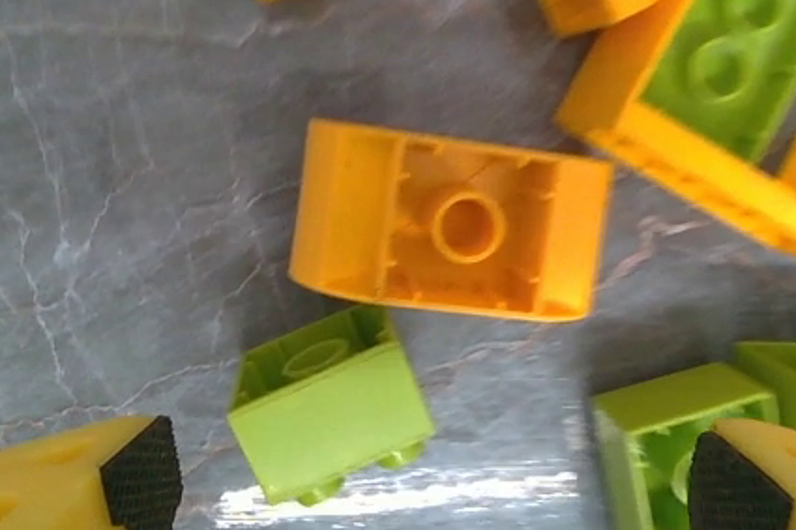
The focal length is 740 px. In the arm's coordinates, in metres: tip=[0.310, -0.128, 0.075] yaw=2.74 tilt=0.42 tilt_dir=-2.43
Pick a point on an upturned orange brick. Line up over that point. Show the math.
Upturned orange brick: pixel (456, 223)
Going straight down, the gripper lands at: (398, 366)
Offset right in the image ≈ 0.013 m
Offset up in the image ≈ 0.023 m
Image right, in the arm's axes = (cos(yaw), sin(yaw)) = (cos(2.74), sin(2.74)) = (-0.920, 0.391)
Image up, in the arm's axes = (-sin(yaw), cos(yaw)) = (-0.391, -0.920)
Move = offset right × image right + offset up × image up = 0.013 × (-0.920, 0.391) + 0.023 × (-0.391, -0.920) = (-0.021, -0.016) m
New position = tip + move = (0.310, -0.128) + (-0.021, -0.016) = (0.289, -0.144) m
Length of the move = √((-0.021)² + (-0.016)²) = 0.026 m
Lined up already (within 0.02 m)? 0.026 ≥ 0.02, so no
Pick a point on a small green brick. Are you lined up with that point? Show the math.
Small green brick: pixel (328, 414)
Going straight down, the gripper lands at: (398, 366)
Offset right in the image ≈ -0.012 m
Offset up in the image ≈ -0.007 m
Image right, in the arm's axes = (cos(yaw), sin(yaw)) = (cos(2.74), sin(2.74)) = (-0.920, 0.391)
Image up, in the arm's axes = (-sin(yaw), cos(yaw)) = (-0.391, -0.920)
Move = offset right × image right + offset up × image up = -0.012 × (-0.920, 0.391) + (-0.007) × (-0.391, -0.920) = (0.014, 0.002) m
New position = tip + move = (0.310, -0.128) + (0.014, 0.002) = (0.324, -0.126) m
Length of the move = √(0.014² + 0.002²) = 0.014 m
Lined up (within 0.02 m)? 0.014 < 0.02, so yes
